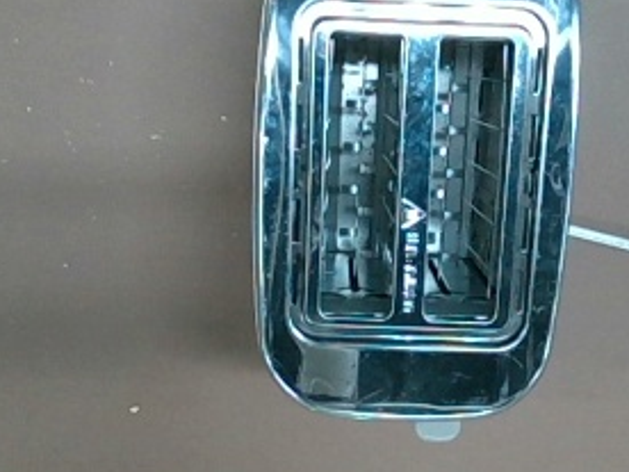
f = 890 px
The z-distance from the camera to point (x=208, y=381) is 0.633 metres.
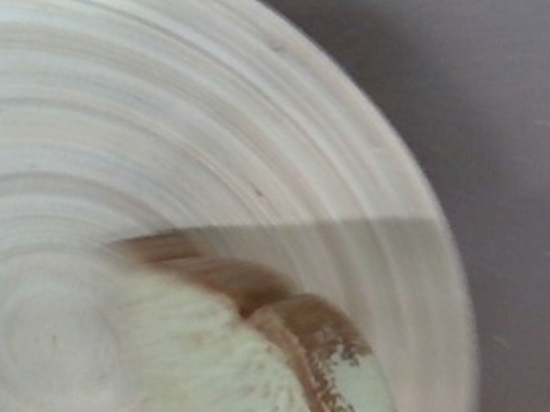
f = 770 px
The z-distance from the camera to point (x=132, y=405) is 0.284 metres.
